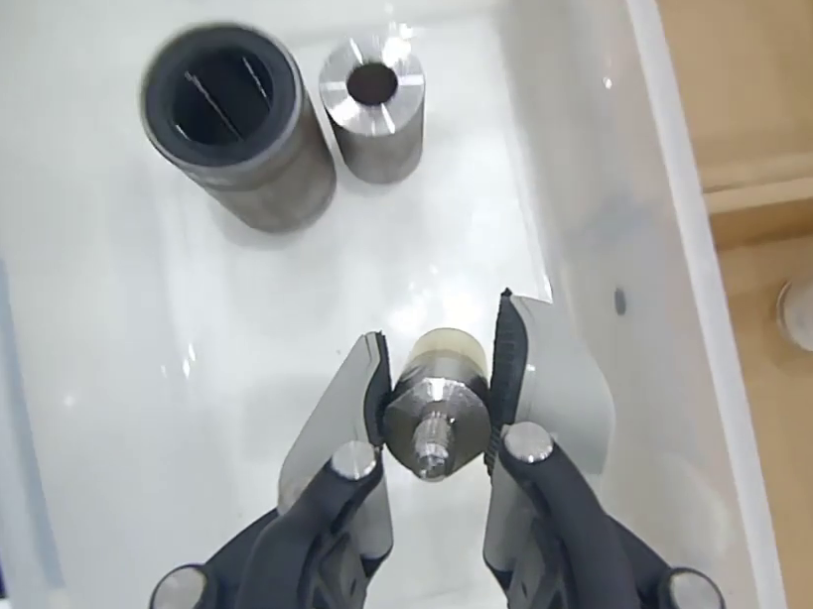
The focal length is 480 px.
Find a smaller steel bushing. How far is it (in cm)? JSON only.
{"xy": [374, 110], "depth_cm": 16.9}
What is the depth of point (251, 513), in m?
0.21
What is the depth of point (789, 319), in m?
0.22
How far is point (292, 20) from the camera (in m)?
0.21
